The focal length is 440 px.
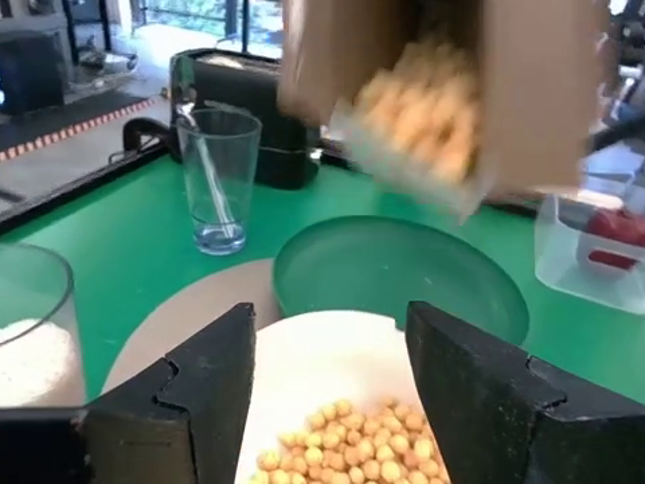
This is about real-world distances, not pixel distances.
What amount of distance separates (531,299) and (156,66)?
15.445ft

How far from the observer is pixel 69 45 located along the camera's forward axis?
138.48 inches

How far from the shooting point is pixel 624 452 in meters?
0.05

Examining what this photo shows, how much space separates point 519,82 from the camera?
0.13 m

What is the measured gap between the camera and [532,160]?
13.6 centimetres

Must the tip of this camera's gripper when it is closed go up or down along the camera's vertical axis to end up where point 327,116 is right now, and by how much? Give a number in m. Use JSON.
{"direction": "up", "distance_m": 0.065}

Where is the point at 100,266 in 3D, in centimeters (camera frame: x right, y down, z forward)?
(-24.5, 2.7, 46.1)

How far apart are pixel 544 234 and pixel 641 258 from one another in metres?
0.11

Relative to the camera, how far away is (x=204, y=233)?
49.6 cm

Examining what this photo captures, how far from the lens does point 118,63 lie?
405.6cm

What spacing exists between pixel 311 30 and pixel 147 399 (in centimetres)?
12.5

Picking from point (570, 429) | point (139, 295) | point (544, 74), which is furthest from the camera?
point (139, 295)

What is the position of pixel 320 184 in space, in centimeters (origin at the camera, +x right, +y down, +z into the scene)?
(-0.5, -9.1, 69.7)

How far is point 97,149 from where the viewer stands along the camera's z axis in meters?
2.67

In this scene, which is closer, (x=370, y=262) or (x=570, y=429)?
(x=570, y=429)

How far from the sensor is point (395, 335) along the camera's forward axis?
0.31 meters

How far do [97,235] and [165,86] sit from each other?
3859 millimetres

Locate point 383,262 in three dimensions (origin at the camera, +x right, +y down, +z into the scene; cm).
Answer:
(7.0, 2.4, 51.3)

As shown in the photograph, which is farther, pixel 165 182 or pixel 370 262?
pixel 165 182

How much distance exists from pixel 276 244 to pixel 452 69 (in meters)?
0.41

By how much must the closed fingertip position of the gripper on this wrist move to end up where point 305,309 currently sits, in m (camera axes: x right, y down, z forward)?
(-0.019, 0.046, 0.314)

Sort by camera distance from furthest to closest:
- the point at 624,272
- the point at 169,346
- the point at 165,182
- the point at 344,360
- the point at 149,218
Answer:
1. the point at 165,182
2. the point at 149,218
3. the point at 624,272
4. the point at 169,346
5. the point at 344,360

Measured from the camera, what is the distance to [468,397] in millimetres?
78

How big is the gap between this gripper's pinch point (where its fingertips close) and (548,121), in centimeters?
8.8

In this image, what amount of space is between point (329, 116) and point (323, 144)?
63.9cm

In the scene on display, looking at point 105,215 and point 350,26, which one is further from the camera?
point 105,215

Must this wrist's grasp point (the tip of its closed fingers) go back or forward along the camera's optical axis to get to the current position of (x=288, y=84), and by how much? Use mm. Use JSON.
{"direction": "forward", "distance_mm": 37}
